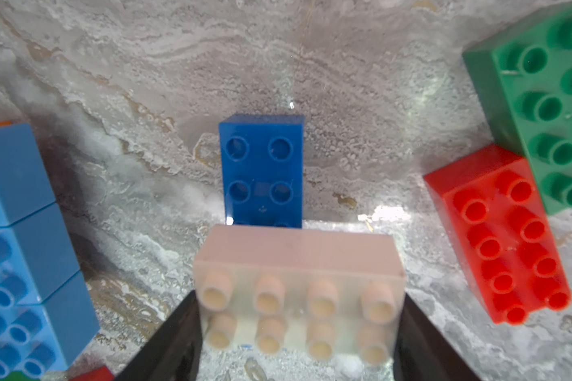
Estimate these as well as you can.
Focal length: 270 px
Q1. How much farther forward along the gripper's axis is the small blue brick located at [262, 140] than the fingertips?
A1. ~2.9 cm

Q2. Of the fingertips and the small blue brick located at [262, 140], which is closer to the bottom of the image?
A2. the fingertips

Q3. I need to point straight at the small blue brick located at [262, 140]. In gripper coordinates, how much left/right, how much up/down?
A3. 1.2 cm left, 4.6 cm up

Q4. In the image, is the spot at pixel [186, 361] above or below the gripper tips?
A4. below

